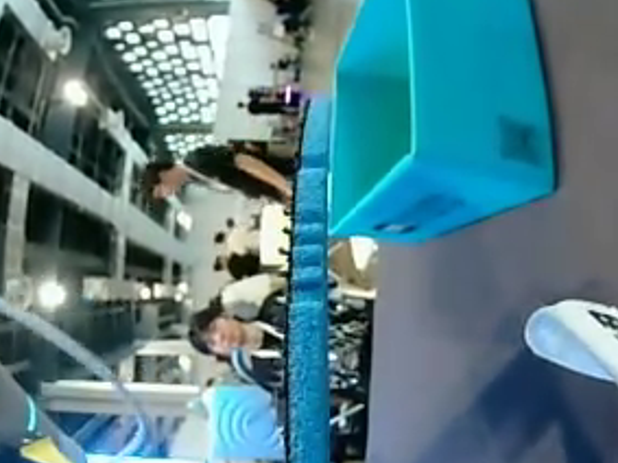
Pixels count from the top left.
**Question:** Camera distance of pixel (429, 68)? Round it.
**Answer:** roughly 37 cm

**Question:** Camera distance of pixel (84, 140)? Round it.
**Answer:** roughly 727 cm

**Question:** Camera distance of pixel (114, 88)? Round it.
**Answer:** roughly 775 cm

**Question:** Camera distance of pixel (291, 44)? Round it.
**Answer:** roughly 687 cm

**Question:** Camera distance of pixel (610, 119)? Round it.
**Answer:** roughly 31 cm

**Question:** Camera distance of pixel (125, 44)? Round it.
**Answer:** roughly 725 cm

